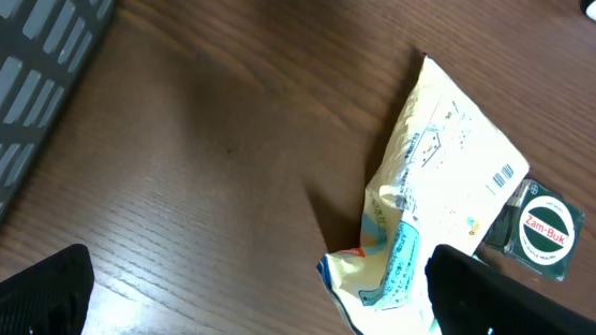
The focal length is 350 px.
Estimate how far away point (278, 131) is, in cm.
27.5
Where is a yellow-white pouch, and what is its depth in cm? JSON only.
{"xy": [452, 170], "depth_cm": 24.9}
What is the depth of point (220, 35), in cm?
27.2
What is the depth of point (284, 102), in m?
0.278
